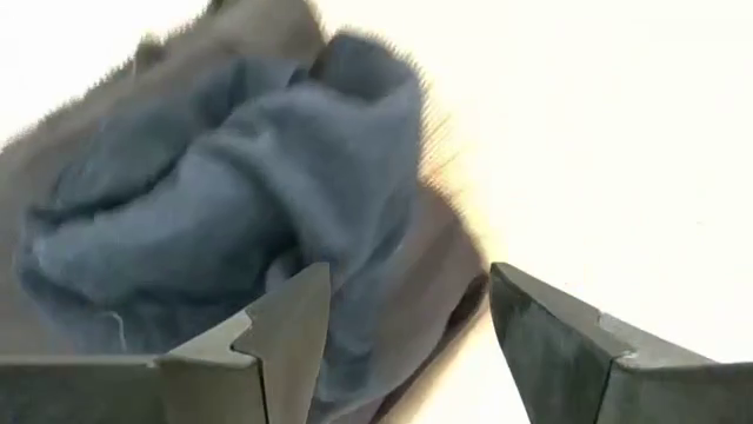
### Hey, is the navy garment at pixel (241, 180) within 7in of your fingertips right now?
Yes

